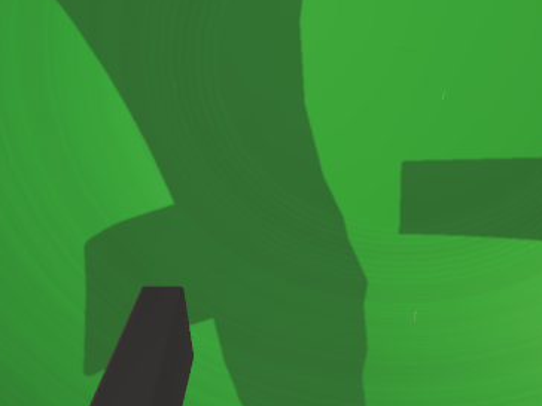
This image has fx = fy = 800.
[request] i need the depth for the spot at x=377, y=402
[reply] About 17 centimetres.
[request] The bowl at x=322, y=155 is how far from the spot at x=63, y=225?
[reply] About 5 centimetres, straight-line.
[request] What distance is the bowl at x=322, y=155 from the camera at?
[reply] 16 centimetres or so.
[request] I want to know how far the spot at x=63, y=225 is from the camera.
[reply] Close to 15 centimetres.
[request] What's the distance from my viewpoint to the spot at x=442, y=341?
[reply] It's roughly 17 centimetres from the lens.
